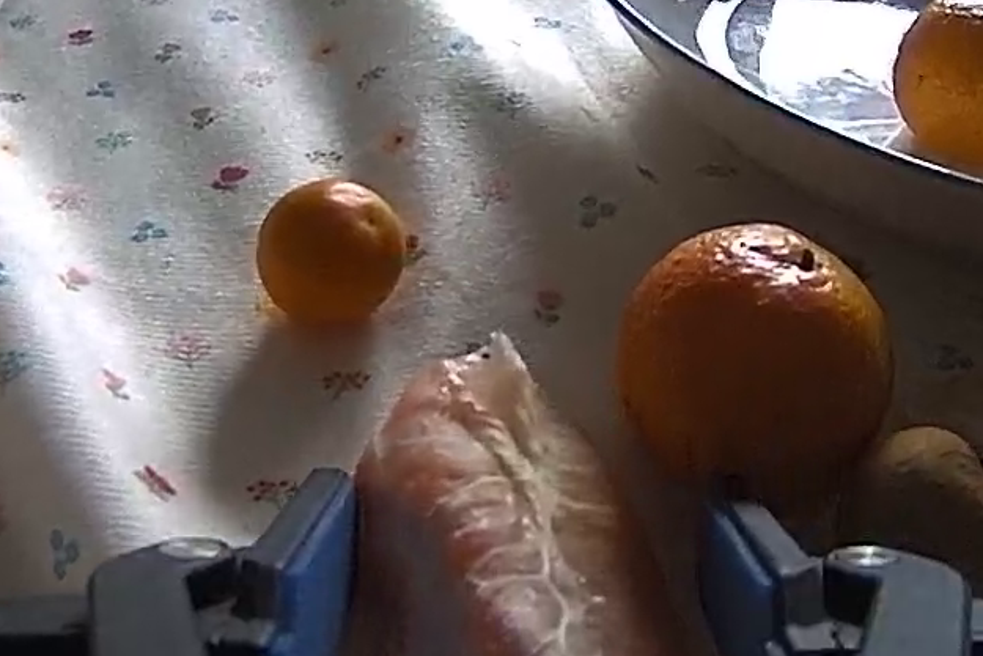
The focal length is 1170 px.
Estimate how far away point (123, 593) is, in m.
0.091
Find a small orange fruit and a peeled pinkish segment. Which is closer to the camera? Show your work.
Small orange fruit: at (751, 343), depth ≈ 15.8 cm
Peeled pinkish segment: at (515, 585), depth ≈ 13.7 cm
Compare the depths: 13.7 < 15.8
Closer: peeled pinkish segment
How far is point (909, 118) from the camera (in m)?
0.238
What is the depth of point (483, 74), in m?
0.248
